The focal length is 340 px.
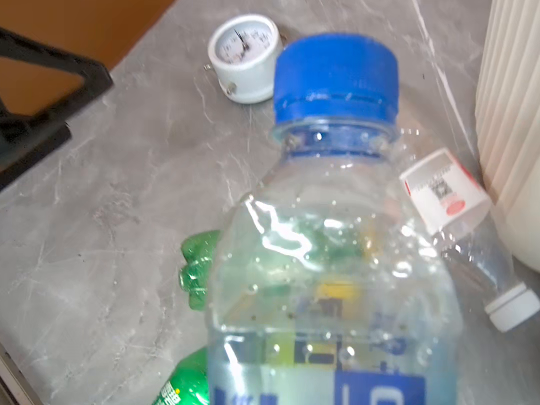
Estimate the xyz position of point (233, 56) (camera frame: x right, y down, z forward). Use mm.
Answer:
(-36, -151, 394)

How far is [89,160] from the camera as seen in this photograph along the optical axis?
18.18 inches

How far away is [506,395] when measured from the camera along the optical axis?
0.21 metres

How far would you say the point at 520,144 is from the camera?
0.576 feet

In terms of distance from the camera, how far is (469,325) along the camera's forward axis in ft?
0.77

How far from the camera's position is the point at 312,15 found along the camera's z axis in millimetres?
438

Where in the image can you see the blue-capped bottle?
(324, 292)

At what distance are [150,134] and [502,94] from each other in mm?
380

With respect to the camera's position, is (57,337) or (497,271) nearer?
(497,271)

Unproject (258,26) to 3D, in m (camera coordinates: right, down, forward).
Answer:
(-0.009, -0.187, 0.401)

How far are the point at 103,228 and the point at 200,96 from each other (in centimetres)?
18.2

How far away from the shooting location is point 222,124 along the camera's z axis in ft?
1.35

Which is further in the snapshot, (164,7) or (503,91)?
(164,7)

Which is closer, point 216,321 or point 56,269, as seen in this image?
point 216,321

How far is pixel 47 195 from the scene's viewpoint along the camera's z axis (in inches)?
18.15

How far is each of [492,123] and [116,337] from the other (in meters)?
0.37

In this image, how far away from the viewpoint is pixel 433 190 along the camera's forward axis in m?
0.23

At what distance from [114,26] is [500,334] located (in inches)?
24.98
